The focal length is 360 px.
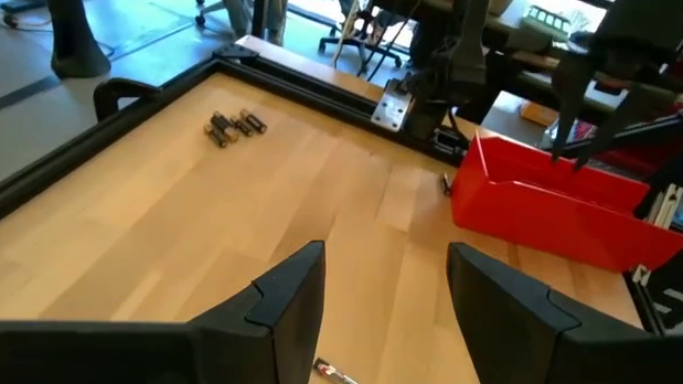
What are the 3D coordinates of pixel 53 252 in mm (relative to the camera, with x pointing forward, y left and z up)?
(324, 262, -55)

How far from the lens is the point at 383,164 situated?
1.780 ft

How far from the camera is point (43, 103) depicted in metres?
1.610

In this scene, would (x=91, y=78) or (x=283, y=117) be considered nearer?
(x=283, y=117)

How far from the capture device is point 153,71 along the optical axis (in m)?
1.991

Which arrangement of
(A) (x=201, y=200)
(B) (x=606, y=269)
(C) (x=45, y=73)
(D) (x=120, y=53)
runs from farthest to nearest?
1. (D) (x=120, y=53)
2. (C) (x=45, y=73)
3. (B) (x=606, y=269)
4. (A) (x=201, y=200)

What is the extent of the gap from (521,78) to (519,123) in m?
2.053

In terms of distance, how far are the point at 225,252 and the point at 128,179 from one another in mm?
147

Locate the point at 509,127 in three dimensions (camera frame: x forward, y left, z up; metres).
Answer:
(2.570, -1.213, 0.466)

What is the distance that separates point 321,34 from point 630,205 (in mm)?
2683

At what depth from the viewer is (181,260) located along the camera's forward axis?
0.350 m

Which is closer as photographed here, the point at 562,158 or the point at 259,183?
the point at 259,183

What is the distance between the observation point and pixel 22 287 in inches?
11.68

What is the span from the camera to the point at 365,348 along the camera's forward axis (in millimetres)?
335

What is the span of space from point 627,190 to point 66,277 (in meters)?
0.701

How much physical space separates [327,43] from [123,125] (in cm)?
249.0

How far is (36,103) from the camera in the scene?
5.246 ft

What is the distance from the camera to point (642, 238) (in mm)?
452

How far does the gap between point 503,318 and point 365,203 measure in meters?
0.403

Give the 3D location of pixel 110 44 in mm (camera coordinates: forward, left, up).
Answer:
(2067, 1334, 852)

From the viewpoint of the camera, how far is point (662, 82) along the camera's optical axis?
275 mm

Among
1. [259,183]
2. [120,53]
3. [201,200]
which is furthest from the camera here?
[120,53]

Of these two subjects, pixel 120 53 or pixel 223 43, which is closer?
pixel 120 53
